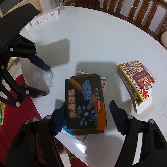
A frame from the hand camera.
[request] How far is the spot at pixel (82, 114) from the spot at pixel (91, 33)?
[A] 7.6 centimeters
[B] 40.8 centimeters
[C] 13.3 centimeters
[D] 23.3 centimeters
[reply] [D] 23.3 centimeters
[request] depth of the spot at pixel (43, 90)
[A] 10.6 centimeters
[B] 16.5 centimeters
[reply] [B] 16.5 centimeters
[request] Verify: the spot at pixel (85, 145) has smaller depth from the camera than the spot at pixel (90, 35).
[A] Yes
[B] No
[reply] [A] Yes
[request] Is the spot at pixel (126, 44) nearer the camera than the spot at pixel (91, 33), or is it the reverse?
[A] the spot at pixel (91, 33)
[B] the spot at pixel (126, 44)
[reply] [B] the spot at pixel (126, 44)
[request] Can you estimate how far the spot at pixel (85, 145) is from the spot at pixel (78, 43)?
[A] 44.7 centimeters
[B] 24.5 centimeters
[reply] [B] 24.5 centimeters
